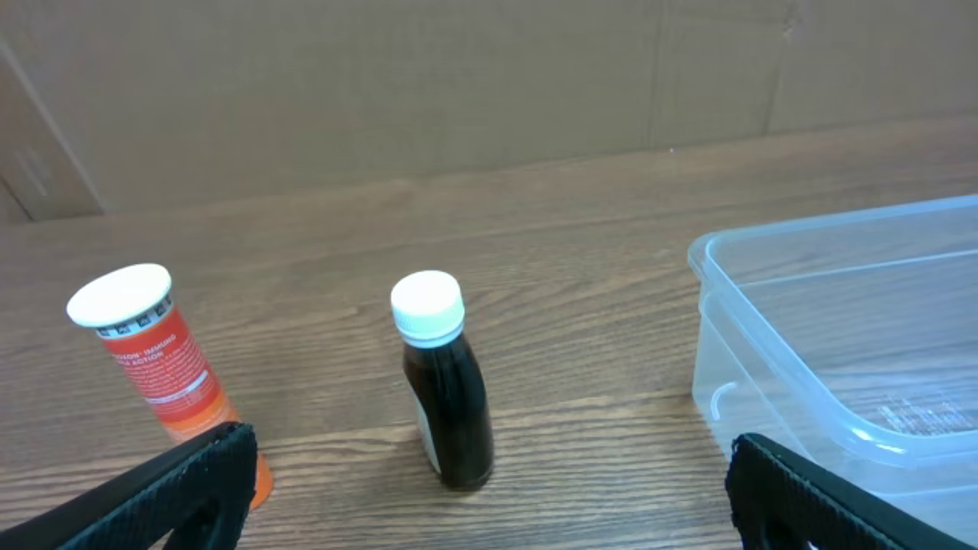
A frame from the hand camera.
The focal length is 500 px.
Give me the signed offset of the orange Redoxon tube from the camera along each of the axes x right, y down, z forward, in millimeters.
[-136, 11, 180]
